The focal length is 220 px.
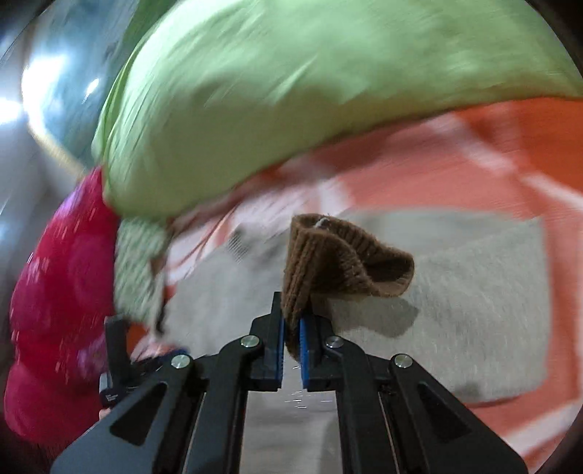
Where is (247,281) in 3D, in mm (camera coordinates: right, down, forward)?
(-66, 62, 337)

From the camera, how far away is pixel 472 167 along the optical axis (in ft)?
0.612

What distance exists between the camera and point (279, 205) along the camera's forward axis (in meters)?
0.357

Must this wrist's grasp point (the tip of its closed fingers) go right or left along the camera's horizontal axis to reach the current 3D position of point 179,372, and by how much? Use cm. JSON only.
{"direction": "left", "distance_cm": 3.8}

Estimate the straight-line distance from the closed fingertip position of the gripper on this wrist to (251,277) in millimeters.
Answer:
216

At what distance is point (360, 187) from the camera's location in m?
0.276

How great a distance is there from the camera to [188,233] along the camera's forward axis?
0.567m

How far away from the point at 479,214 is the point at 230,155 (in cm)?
35.7

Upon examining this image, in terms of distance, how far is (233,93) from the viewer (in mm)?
238

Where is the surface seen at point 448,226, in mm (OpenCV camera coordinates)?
(160, -15, 185)

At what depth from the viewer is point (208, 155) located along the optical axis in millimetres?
345

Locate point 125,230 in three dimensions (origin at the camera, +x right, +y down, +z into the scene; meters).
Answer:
(-0.536, -0.035, 0.579)

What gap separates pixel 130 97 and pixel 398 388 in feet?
1.728

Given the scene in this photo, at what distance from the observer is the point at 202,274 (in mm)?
436

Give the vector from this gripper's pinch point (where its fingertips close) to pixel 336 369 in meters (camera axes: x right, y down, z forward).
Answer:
(0.015, 0.009, -0.060)

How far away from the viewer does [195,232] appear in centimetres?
53.9

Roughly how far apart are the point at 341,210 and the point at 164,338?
0.506 metres

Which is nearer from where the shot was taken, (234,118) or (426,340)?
(426,340)

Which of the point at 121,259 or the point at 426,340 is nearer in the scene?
the point at 426,340

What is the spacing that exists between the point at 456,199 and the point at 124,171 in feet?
2.040

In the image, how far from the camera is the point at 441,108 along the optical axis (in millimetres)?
195

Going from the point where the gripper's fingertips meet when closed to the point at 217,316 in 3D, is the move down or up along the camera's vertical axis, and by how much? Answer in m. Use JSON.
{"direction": "down", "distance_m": 0.092}

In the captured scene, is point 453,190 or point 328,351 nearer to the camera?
point 328,351

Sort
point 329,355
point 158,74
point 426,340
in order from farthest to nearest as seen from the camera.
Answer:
point 158,74, point 426,340, point 329,355

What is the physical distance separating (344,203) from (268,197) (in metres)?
0.150

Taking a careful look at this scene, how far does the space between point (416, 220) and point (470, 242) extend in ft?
0.223

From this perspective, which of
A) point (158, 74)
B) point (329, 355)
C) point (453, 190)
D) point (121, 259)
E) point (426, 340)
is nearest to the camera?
point (329, 355)
